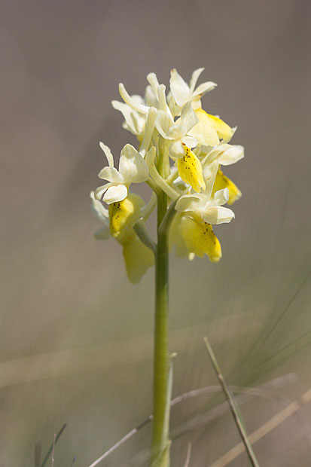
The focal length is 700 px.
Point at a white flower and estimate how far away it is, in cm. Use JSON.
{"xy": [122, 175], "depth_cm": 19.6}
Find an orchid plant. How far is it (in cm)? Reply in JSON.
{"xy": [175, 200], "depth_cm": 19.6}
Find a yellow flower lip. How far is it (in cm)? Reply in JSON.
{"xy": [190, 169], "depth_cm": 19.3}
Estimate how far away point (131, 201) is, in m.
0.20
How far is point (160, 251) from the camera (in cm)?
19.6
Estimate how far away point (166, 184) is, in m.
0.20
